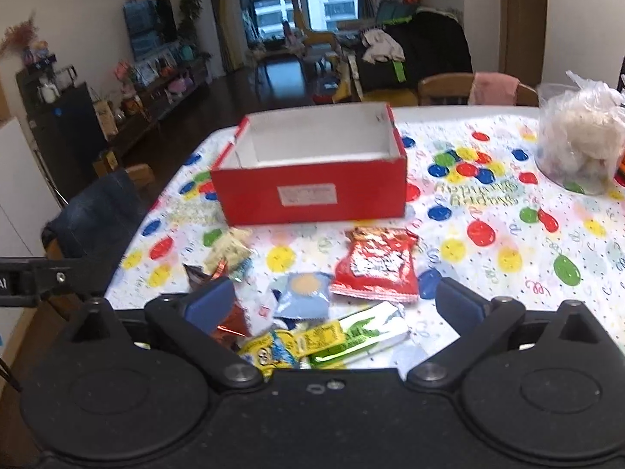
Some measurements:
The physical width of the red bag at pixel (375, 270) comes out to 9 centimeters.
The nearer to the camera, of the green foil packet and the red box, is the green foil packet.
